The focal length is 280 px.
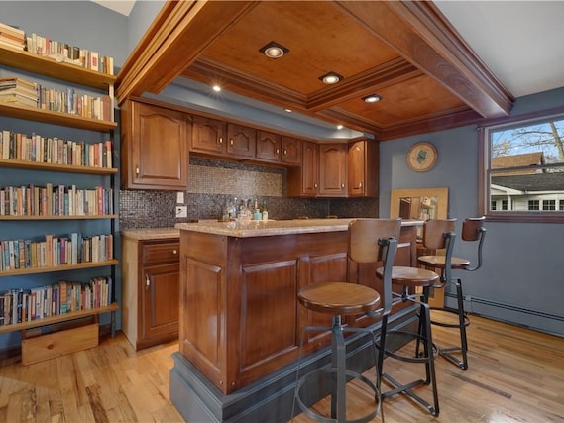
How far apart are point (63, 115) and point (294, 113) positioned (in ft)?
8.30

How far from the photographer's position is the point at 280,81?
2668mm

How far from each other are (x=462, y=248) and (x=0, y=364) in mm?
4647

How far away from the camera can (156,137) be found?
2.81 metres

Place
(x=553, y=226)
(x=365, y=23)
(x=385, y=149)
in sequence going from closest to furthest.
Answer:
(x=365, y=23), (x=553, y=226), (x=385, y=149)

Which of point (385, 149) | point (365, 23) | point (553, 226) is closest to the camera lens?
point (365, 23)

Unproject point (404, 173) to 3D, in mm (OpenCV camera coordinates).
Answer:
(1803, -552, 4034)

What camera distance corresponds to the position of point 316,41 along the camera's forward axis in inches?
79.8

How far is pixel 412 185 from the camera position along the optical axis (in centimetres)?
392

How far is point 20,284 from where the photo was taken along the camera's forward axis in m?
2.41

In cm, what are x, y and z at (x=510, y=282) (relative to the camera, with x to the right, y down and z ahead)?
(255, 79, 303)

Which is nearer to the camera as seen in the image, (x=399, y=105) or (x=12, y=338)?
(x=12, y=338)

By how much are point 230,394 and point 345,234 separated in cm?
118

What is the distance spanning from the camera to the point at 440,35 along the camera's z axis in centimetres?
181

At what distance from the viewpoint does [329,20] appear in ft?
5.94

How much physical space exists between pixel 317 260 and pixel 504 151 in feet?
9.55

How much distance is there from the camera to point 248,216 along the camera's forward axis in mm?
3658

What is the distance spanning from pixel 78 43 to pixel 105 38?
0.81ft

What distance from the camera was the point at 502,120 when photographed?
3.12 meters

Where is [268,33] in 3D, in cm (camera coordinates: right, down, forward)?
(-9, -124, 196)

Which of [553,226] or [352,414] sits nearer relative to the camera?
[352,414]

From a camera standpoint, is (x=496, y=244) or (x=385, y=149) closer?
(x=496, y=244)

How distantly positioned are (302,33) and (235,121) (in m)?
1.61
